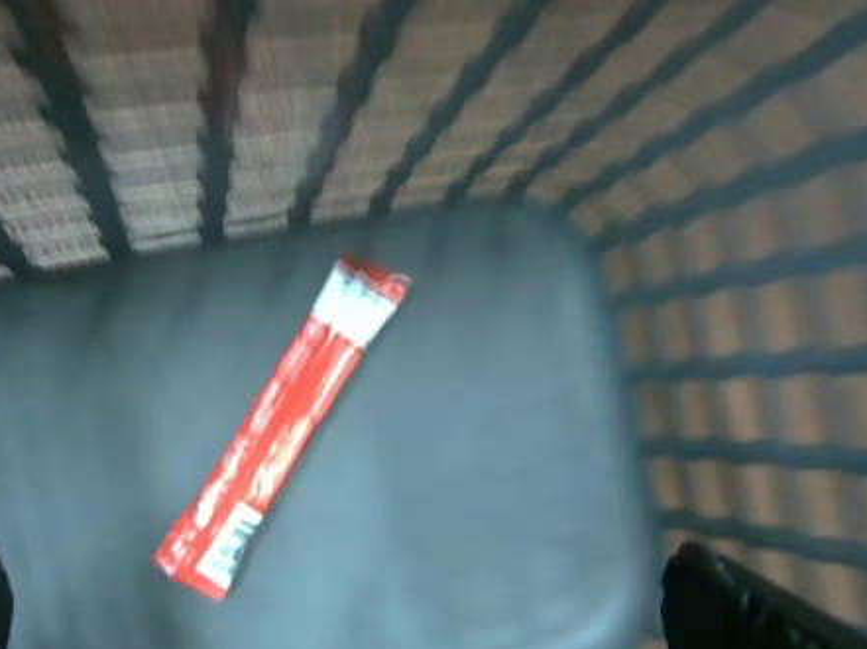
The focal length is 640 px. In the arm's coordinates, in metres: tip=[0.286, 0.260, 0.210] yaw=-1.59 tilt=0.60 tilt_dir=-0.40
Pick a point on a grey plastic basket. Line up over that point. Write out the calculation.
Grey plastic basket: pixel (663, 372)
Where the gripper would land: (228, 468)
Gap right in the image ~ 0.197 m
Gap up in the image ~ 0.047 m
Image right, in the arm's axes = (cos(yaw), sin(yaw)) = (cos(-1.59), sin(-1.59)) = (-0.019, -1.000)
Image up, in the arm's axes = (-sin(yaw), cos(yaw)) = (1.000, -0.019)
Move = gap right * image right + gap up * image up = 0.197 * (-0.019, -1.000) + 0.047 * (1.000, -0.019) = (0.043, -0.198) m
Target = tip + move = (0.286, 0.260) + (0.043, -0.198) = (0.329, 0.062) m
Length of the move = sqrt(0.043**2 + (-0.198)**2) = 0.203 m
Lined up already (within 0.02 m)? 0.203 >= 0.02, so no
